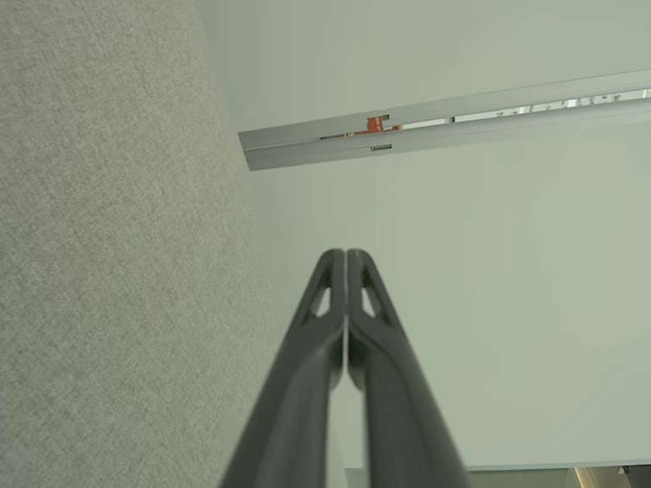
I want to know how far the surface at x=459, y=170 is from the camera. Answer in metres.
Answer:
0.719 metres
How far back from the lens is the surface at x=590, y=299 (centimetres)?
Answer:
83.3 centimetres
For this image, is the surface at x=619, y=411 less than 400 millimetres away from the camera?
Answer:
no
